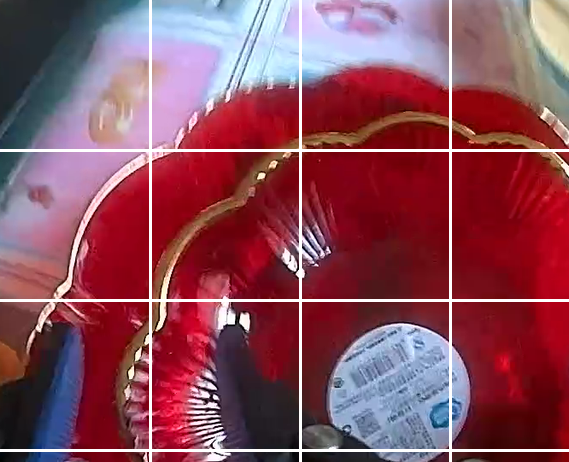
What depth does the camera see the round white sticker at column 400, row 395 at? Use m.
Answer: ~0.154 metres.
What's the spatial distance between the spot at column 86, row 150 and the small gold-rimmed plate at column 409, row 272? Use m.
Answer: ~0.130 metres.
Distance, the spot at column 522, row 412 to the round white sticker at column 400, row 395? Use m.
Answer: ~0.046 metres.
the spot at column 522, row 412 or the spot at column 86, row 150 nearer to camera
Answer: The spot at column 522, row 412.
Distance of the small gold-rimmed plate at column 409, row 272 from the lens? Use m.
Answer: ~0.175 metres.
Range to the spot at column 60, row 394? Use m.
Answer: ~0.088 metres.
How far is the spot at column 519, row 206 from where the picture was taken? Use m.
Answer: ~0.172 metres.
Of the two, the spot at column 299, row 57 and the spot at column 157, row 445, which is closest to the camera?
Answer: The spot at column 157, row 445.
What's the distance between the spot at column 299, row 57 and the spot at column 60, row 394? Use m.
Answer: ~0.194 metres.
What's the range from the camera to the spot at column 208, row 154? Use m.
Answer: ~0.150 metres.
